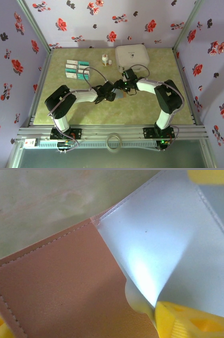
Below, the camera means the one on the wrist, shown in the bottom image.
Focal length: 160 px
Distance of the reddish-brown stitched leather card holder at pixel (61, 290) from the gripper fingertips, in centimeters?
3.0
